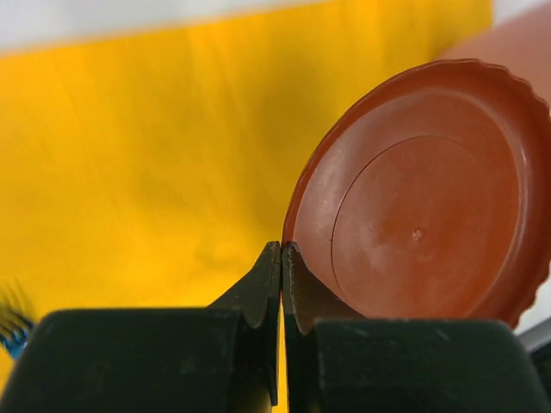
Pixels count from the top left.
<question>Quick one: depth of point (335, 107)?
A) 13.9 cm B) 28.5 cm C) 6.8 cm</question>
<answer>B</answer>
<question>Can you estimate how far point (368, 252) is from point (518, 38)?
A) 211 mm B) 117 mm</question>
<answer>A</answer>
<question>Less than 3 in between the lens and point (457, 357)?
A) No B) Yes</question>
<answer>B</answer>
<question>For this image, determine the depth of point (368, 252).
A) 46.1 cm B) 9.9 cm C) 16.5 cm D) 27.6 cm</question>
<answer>C</answer>
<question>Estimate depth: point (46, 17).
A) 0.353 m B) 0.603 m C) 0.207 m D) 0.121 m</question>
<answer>C</answer>
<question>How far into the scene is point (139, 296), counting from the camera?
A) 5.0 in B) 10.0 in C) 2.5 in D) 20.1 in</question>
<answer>B</answer>
